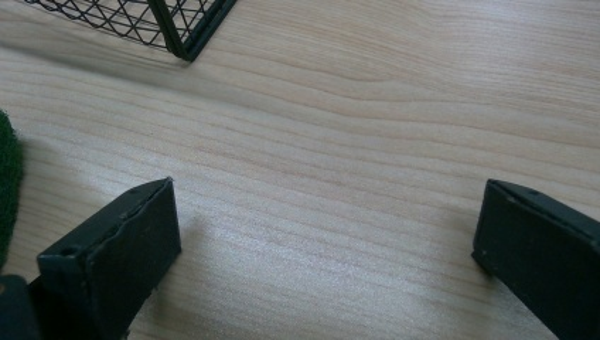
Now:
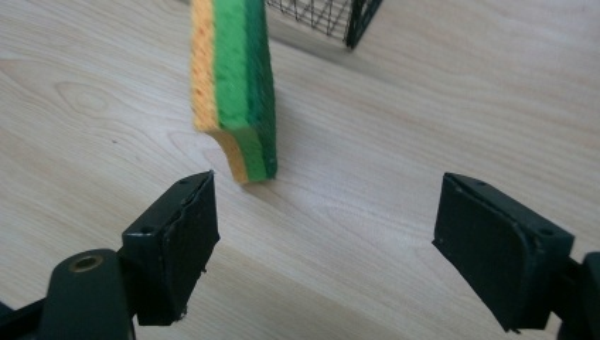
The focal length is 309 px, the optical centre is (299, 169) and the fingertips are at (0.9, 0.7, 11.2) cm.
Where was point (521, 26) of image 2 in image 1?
[456, 4]
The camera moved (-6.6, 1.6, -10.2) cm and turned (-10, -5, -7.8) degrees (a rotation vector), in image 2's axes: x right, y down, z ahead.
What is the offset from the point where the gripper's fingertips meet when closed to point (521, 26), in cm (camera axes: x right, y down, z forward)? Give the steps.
In image 1: (456, 4)
Lens distortion: small
With the camera's turn undone = (456, 4) rotated by (10, 5, 7.8) degrees = (542, -55)
Disparity in y = -55 − 26 = -81 px
Pixels from centre = -55 − 169 = -224 px
Depth = (focal length × move down − pixels from centre × move ahead) / disparity = (309 × 1.6 − (-224) × (-10.2)) / (-81) = (494.4 − 2284.8) / (-81) = -1790.4 / (-81) = 22.1 cm
Right of the camera ≈ 16.1 cm
Down from the camera ≈ -10.4 cm
Offset = (right, down, depth) − fingertips = (16.1, -10.4, 22.1) − (0.9, 0.7, 11.2) = (15.2, -11.1, 10.9) cm
Between the fingers? no
